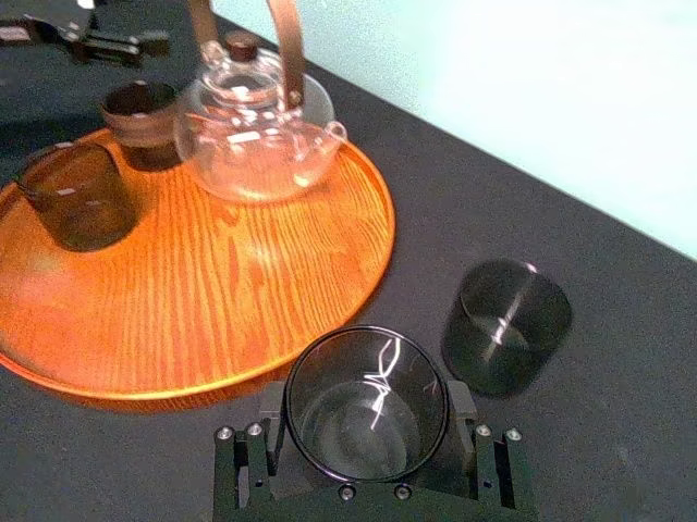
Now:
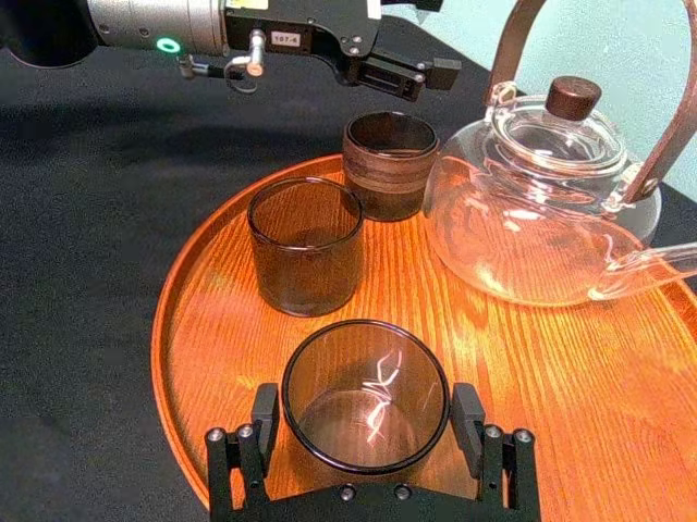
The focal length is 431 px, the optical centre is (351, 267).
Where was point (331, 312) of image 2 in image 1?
[117, 242]
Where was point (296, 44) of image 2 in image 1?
[25, 36]
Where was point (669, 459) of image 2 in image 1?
[351, 269]
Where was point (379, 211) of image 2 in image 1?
[151, 163]
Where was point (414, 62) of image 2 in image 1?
[126, 38]
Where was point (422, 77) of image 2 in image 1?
[137, 50]
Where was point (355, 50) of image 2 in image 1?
[73, 35]
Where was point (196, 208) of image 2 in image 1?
out of view
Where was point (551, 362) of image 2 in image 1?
[282, 234]
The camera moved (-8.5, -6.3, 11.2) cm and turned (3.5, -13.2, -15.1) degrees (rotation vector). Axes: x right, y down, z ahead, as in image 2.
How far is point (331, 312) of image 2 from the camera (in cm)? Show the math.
Match in image 1: (117, 242)
Lens distortion: small
Without the rotation = (117, 242) rotated by (-3.5, 13.2, 15.1) degrees = (242, 227)
Parallax in x = 242 - 331 = -89 px
Pixels from centre = 242 - 351 = -109 px
Depth = (focal length · move right - pixels from centre · move ahead) / parallax = (431 · (-8.5) - (-109) · 11.2) / (-89) = (-3663.5 - (-1220.8)) / (-89) = -2442.7 / (-89) = 27.4 cm
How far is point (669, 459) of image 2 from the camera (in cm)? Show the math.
Match in image 1: (351, 269)
Lens distortion: small
Without the rotation = (351, 269) rotated by (-3.5, 13.2, 15.1) degrees = (447, 309)
Parallax in x = 447 - 669 = -222 px
Pixels from centre = 447 - 351 = 96 px
Depth = (focal length · move right - pixels from centre · move ahead) / parallax = (431 · (-8.5) - 96 · 11.2) / (-222) = (-3663.5 - 1075.2) / (-222) = -4738.7 / (-222) = 21.3 cm
